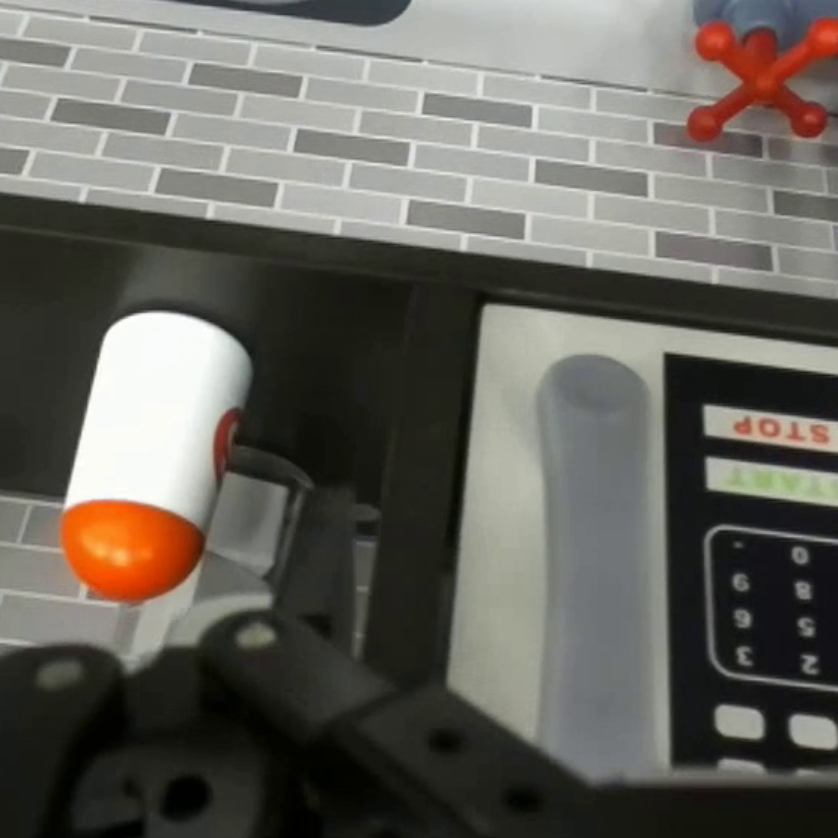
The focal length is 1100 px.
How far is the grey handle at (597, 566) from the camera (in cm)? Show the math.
Actual span ≈ 1.7 cm
Opposite edges: (546, 568), (650, 565)
Span in the image = sqrt((650 - 546)^2 + (568 - 565)^2) = 104 px
Distance = focal length * actual span / span in the image = 1100 * 1.7 / 104 = 18.0 cm
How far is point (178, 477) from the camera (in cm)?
22.0
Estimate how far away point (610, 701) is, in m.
0.169
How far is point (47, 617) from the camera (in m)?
0.297
